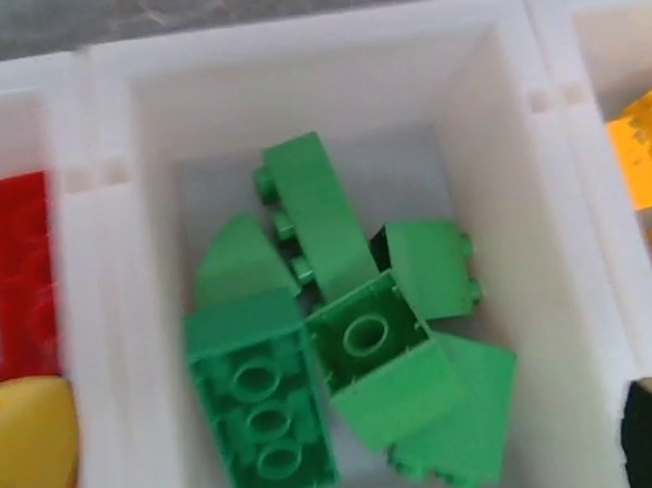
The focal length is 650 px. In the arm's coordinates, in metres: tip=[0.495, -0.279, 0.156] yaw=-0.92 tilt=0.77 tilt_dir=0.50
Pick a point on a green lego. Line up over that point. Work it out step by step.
Green lego: pixel (249, 346)
Going straight down, the gripper lands at: (299, 399)
Error right in the image ~ -0.014 m
Error up in the image ~ 0.015 m
Image right, in the arm's axes = (cos(yaw), sin(yaw)) = (cos(-0.92), sin(-0.92)) = (0.606, -0.796)
Image up, in the arm's axes = (-sin(yaw), cos(yaw)) = (0.796, 0.606)
Move = error right * image right + error up * image up = -0.014 * (0.606, -0.796) + 0.015 * (0.796, 0.606) = (0.003, 0.020) m
New position = tip + move = (0.495, -0.279) + (0.003, 0.020) = (0.498, -0.259) m
Distance to move = sqrt(0.003**2 + 0.020**2) = 0.02022 m
Lined up before moving (within 0.02 m)? 0.02022 >= 0.02, so no
